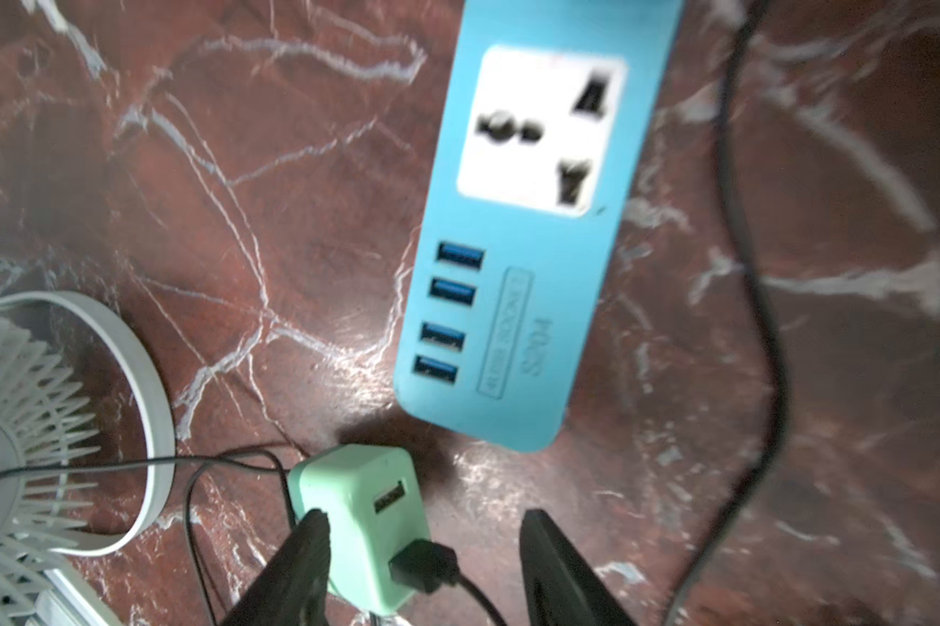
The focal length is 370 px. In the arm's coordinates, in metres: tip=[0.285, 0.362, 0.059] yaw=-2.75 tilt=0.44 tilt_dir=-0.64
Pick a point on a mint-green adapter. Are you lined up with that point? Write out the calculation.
Mint-green adapter: at (345, 495)
Where the gripper would land: (454, 451)
Gap right in the picture ≈ -0.025 m
Gap up in the picture ≈ 0.003 m
Picture right, in the arm's axes = (cos(yaw), sin(yaw)) = (cos(-2.75), sin(-2.75)) = (-0.924, -0.382)
Picture up, in the arm's axes = (-sin(yaw), cos(yaw)) = (0.382, -0.924)
Move = gap right × picture right + gap up × picture up = -0.025 × (-0.924, -0.382) + 0.003 × (0.382, -0.924) = (0.024, 0.007) m
New position = tip + move = (0.285, 0.362) + (0.024, 0.007) = (0.309, 0.369) m
Length of the move = √(0.024² + 0.007²) = 0.025 m
Lined up (within 0.02 m)? 0.025 ≥ 0.02, so no
